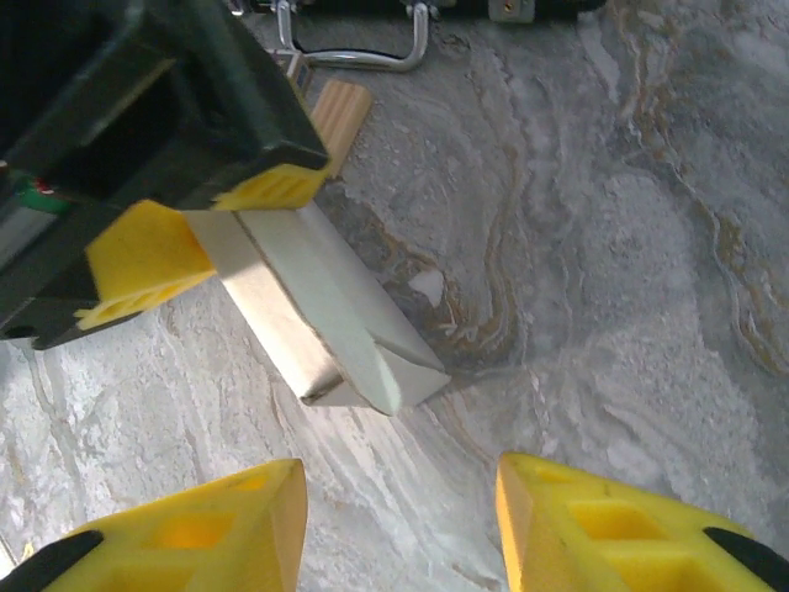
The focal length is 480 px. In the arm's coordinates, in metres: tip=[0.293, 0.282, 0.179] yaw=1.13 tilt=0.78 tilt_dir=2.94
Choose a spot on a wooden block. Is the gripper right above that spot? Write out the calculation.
Wooden block: pixel (343, 105)
Where the gripper would land: (475, 460)
Error right in the image ≈ -0.064 m
Error up in the image ≈ 0.212 m
Image right, in the arm's axes = (cos(yaw), sin(yaw)) = (cos(1.13), sin(1.13)) = (0.427, 0.904)
Image up, in the arm's axes = (-sin(yaw), cos(yaw)) = (-0.904, 0.427)
Move = error right × image right + error up × image up = -0.064 × (0.427, 0.904) + 0.212 × (-0.904, 0.427) = (-0.219, 0.033) m
Goal = tip + move = (0.293, 0.282) + (-0.219, 0.033) = (0.074, 0.315) m
Length of the move = √((-0.219)² + 0.033²) = 0.221 m
Lined up (within 0.02 m)? 0.221 ≥ 0.02, so no
